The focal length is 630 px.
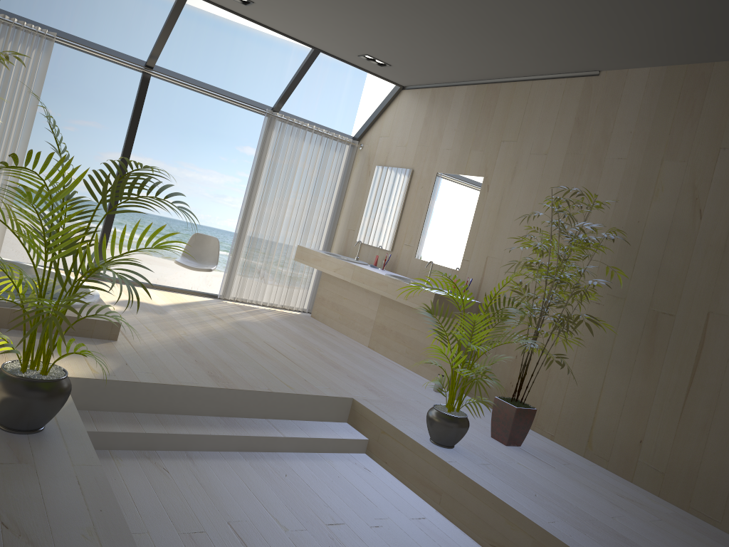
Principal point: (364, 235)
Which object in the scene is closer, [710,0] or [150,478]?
[150,478]

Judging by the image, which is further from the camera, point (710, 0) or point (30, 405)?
point (710, 0)

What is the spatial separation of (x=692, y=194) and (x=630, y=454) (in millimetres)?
1706

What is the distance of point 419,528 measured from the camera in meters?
3.17

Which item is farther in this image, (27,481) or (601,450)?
(601,450)

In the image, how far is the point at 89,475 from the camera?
2.29 m

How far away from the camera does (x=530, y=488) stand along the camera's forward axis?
337 centimetres

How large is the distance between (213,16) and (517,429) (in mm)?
14784

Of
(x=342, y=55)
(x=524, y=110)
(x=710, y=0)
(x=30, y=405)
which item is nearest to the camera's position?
(x=30, y=405)

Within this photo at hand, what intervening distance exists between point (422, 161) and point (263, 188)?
1739 mm

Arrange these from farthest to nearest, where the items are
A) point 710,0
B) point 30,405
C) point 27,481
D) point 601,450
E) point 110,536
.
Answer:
point 601,450
point 710,0
point 30,405
point 27,481
point 110,536

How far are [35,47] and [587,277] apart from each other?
16.2 feet

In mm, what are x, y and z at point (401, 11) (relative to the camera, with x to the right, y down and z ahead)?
(272, -1662, 4679)

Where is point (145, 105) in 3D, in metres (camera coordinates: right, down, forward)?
(-5.49, -3.26, 15.81)

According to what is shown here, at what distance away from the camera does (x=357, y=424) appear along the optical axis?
4.15 meters

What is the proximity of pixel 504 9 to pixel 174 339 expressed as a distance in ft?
10.6

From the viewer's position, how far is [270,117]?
22.0 ft

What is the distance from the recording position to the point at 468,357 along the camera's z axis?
5.33 meters

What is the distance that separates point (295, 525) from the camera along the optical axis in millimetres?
2868

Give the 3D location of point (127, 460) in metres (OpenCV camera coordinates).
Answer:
(-1.16, 1.10, 3.08)

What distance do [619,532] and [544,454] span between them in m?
1.03

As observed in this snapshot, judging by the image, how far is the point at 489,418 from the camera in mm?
4677

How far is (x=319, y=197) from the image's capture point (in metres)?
7.20
